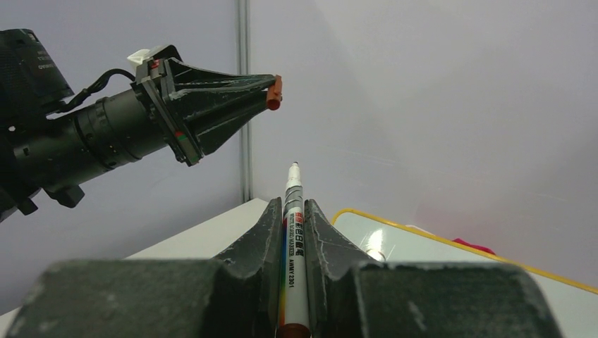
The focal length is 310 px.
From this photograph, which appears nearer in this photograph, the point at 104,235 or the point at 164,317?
the point at 164,317

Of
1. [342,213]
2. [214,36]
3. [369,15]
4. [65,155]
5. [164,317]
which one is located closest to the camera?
[164,317]

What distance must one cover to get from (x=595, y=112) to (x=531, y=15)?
19.9 centimetres

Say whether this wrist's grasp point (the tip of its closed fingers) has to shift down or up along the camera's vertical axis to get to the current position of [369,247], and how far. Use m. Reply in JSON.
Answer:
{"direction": "down", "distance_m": 0.094}

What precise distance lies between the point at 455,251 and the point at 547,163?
34.6 centimetres

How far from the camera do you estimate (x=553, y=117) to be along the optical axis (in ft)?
1.797

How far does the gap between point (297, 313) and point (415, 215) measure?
2.398ft

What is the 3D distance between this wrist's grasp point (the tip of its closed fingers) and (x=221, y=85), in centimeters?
14.7

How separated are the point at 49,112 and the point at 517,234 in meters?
0.782

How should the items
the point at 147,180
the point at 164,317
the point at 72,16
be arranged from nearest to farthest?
the point at 164,317 < the point at 72,16 < the point at 147,180

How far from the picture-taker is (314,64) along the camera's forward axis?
2.643 feet

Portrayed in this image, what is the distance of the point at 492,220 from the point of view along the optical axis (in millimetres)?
650

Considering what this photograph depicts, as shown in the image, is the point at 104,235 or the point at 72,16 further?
the point at 104,235

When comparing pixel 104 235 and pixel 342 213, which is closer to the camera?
pixel 342 213

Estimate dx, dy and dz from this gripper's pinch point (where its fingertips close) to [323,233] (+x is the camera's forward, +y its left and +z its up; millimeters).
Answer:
(-52, -10, -3)

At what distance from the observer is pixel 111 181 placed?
0.717 meters

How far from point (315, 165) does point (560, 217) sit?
558mm

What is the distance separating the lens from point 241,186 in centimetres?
107.1

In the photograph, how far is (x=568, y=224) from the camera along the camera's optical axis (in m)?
0.574

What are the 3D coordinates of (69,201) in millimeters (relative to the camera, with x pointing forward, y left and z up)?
(262, 198, -27)

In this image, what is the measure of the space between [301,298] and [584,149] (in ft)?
2.226

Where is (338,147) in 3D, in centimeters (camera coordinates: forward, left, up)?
(82.8, -11.2, 6.1)

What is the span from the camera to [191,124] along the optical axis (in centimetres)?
24.0

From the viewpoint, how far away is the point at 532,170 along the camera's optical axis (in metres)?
0.585

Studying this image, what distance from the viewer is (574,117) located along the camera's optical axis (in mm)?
532

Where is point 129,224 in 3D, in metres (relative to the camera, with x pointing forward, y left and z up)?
(0.775, 0.430, -0.139)

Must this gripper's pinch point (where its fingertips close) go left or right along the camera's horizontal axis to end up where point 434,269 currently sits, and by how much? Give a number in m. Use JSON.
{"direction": "right", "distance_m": 0.017}
